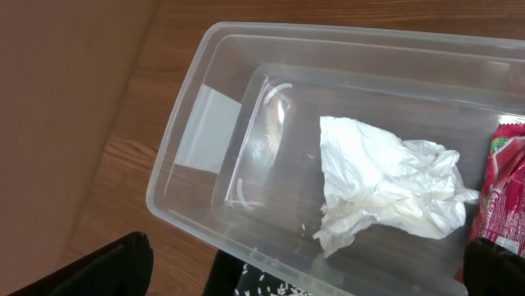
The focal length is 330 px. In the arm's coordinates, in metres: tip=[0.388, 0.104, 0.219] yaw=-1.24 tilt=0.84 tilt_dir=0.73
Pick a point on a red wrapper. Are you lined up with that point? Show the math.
Red wrapper: at (510, 189)
Spot straight below the gripper: (405, 241)
Error right in the picture: about 0.084 m
Error up in the picture: about 0.039 m
Picture right, in the arm's axes = (cos(yaw), sin(yaw)) = (cos(-1.24), sin(-1.24)) = (0.325, -0.946)
Picture up, in the arm's axes = (-sin(yaw), cos(yaw)) = (0.946, 0.325)
Move = error right * picture right + error up * picture up = 0.084 * (0.325, -0.946) + 0.039 * (0.946, 0.325) = (0.064, -0.067) m
Target = tip + move = (0.388, 0.104) + (0.064, -0.067) = (0.452, 0.037) m
Distance to move = sqrt(0.064^2 + (-0.067)^2) = 0.093 m
Lined up (within 0.02 m)? 0.093 >= 0.02, so no
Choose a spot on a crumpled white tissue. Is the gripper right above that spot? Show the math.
Crumpled white tissue: at (383, 189)
Spot straight below the gripper: (405, 241)
Error right in the picture: about -0.010 m
Error up in the picture: about 0.042 m
Picture right, in the arm's axes = (cos(yaw), sin(yaw)) = (cos(-1.24), sin(-1.24)) = (0.325, -0.946)
Picture up, in the arm's axes = (-sin(yaw), cos(yaw)) = (0.946, 0.325)
Move = error right * picture right + error up * picture up = -0.010 * (0.325, -0.946) + 0.042 * (0.946, 0.325) = (0.036, 0.023) m
Target = tip + move = (0.388, 0.104) + (0.036, 0.023) = (0.424, 0.127) m
Distance to move = sqrt(0.036^2 + 0.023^2) = 0.043 m
Lined up (within 0.02 m)? 0.043 >= 0.02, so no
